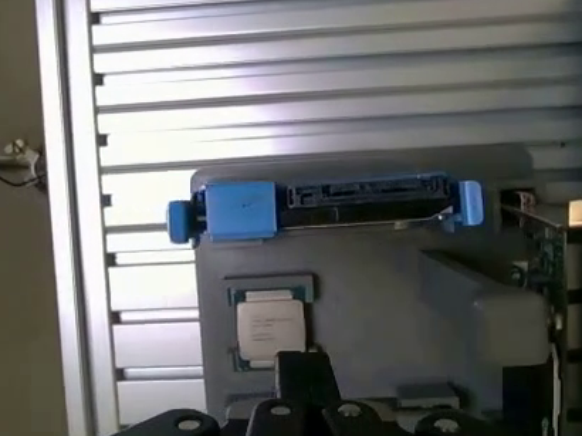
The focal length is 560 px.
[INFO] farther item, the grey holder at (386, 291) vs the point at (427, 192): grey holder at (386, 291)
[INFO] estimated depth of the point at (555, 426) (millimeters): 292
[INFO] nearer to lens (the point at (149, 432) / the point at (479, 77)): point at (149, 432)
